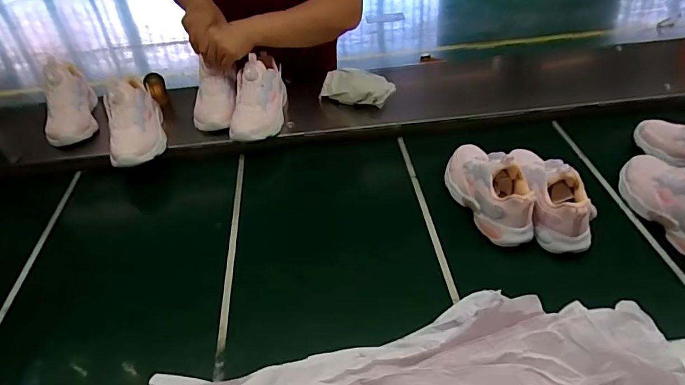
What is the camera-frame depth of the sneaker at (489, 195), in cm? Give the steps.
Edges: (458, 147), (532, 239)
Real size parallel to the image plane ≈ 18.5 cm
Apparent size = √((532 − 458)² + (239 − 147)²) = 118 px
Focal length ≈ 440 px
Depth = focal length × real size / apparent size = 440 × 18.5 / 118 = 69.0 cm
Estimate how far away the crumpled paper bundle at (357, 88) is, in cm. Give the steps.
Edges: (325, 77), (392, 93)
Real size parallel to the image plane ≈ 14.1 cm
Apparent size = √((392 − 325)² + (93 − 77)²) = 69 px
Depth = focal length × real size / apparent size = 440 × 14.1 / 69 = 89.9 cm
